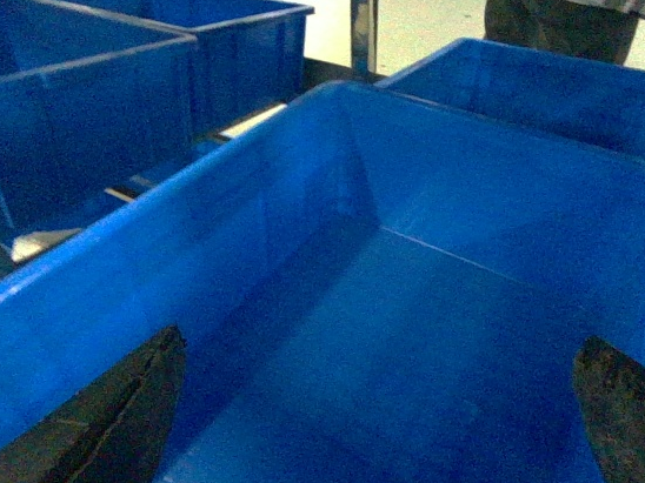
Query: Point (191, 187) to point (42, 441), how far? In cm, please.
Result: Estimated: 27.4 cm.
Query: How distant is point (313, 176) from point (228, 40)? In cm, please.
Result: It's about 40.3 cm.
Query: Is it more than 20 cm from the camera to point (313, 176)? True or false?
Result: true
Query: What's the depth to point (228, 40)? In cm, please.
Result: It's 75.7 cm away.
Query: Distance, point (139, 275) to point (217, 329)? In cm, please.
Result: ~12.8 cm
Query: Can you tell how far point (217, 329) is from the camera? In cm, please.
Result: Depth: 42.5 cm.
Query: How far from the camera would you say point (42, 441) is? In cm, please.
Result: 6.9 cm or so.
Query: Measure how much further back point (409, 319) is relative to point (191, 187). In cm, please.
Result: Just about 11.5 cm.
